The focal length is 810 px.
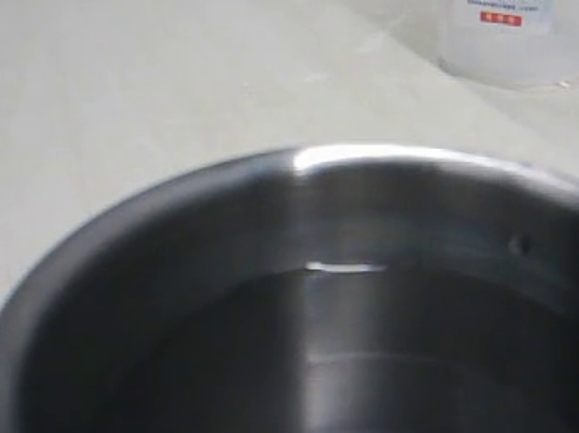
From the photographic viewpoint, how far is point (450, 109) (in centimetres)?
31.9

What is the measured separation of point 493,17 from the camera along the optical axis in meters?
0.32

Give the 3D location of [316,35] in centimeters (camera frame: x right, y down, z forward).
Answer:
(1.3, -8.7, 39.5)

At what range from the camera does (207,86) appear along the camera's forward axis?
35.0 cm

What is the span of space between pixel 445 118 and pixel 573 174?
5.9 centimetres

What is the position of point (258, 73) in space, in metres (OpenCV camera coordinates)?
(-0.013, -0.062, 0.360)

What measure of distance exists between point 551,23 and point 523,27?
1.1 cm

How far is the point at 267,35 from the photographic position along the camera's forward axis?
39.8 cm

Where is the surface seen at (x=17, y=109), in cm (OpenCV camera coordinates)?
(-10.9, -4.3, 33.9)

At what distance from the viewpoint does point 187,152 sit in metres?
0.30

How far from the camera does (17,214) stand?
0.27m

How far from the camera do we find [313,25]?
0.41 metres

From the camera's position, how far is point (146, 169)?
0.957 feet

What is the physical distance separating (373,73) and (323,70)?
2.2 centimetres

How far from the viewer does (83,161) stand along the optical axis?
29.9 centimetres

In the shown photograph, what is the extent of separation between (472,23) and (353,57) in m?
0.06

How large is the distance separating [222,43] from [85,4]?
10.1cm
